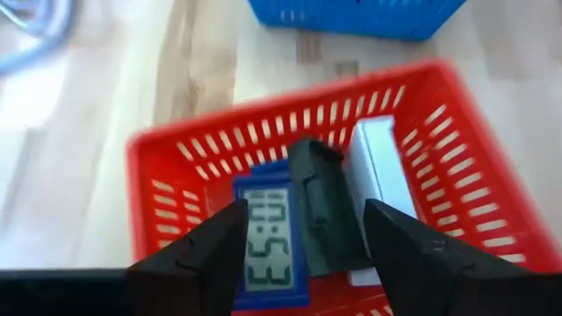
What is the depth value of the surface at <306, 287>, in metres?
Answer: approx. 0.12 metres
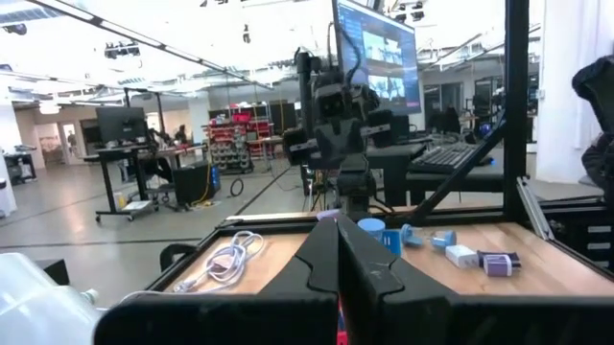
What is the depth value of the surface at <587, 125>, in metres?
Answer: approx. 3.31 metres
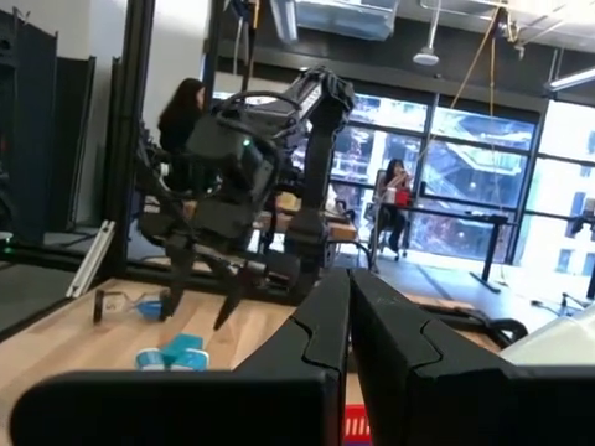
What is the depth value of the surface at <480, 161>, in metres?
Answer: approx. 4.33 metres
